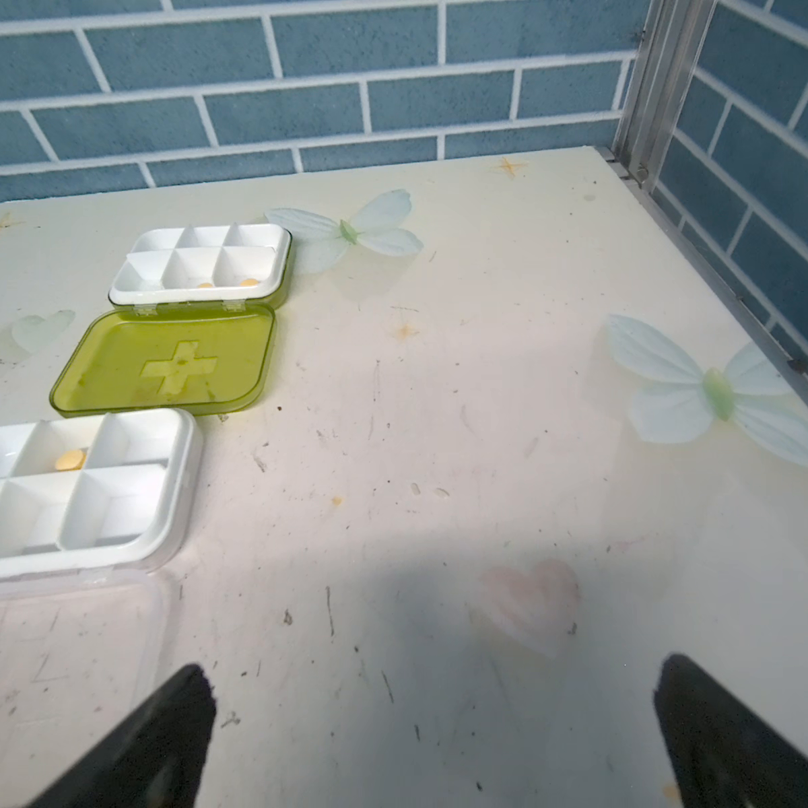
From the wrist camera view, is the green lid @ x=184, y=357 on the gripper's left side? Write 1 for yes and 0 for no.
1

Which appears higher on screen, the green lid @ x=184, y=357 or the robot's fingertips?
the green lid @ x=184, y=357

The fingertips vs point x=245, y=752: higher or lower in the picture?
higher

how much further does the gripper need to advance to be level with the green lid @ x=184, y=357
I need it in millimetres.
160 millimetres

